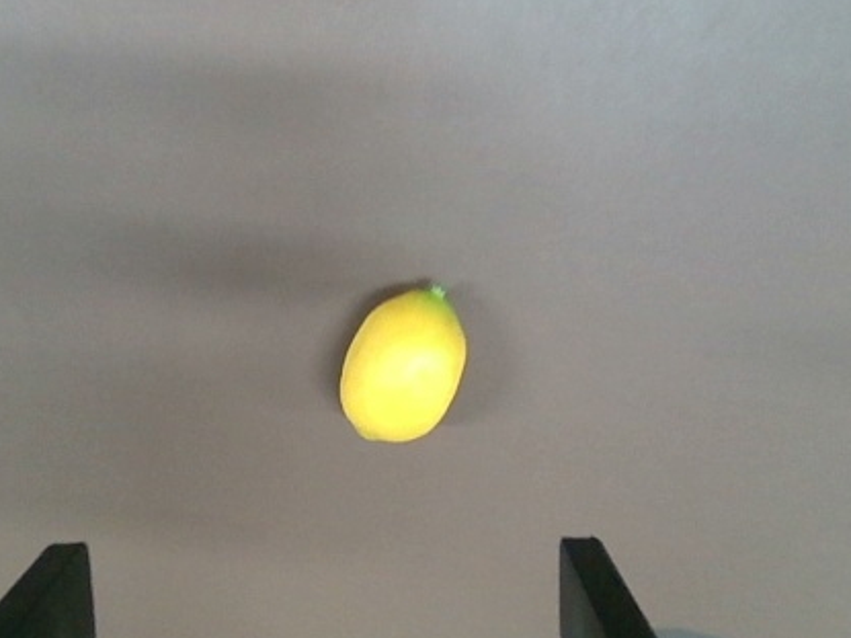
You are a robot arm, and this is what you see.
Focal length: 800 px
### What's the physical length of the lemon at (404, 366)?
approximately 4 inches

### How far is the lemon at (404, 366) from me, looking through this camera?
approximately 16 inches

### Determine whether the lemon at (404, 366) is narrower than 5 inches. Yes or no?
yes

